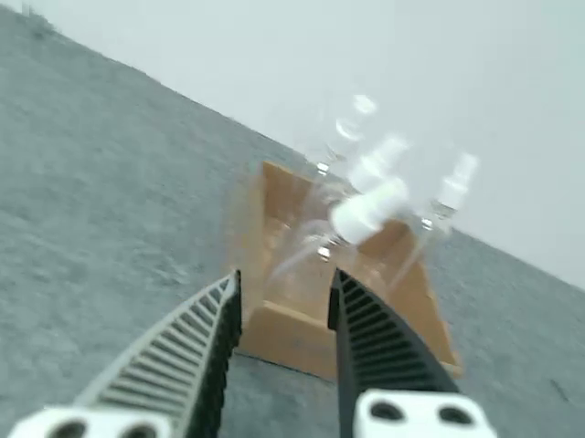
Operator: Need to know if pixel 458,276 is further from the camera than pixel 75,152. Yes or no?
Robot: yes
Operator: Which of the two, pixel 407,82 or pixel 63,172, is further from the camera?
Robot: pixel 407,82
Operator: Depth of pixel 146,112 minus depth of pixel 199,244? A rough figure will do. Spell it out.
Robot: nine centimetres
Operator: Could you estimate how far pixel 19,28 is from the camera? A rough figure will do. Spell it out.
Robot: forty centimetres
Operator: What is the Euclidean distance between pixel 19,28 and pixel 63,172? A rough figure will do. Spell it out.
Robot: twenty-one centimetres
